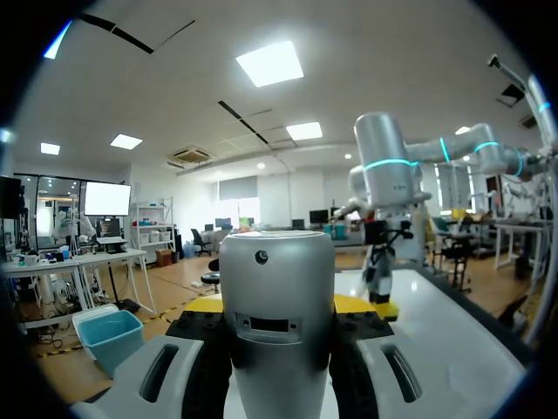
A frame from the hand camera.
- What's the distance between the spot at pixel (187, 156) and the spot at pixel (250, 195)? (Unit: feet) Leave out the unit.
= 7.3
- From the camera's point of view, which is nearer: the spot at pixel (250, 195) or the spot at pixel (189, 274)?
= spot at pixel (189, 274)
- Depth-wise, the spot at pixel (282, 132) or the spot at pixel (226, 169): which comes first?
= spot at pixel (282, 132)
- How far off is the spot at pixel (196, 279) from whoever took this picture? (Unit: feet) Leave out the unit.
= 9.4
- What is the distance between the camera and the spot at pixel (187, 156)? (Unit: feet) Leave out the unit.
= 12.5
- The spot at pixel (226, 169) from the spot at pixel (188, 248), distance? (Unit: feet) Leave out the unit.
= 8.3
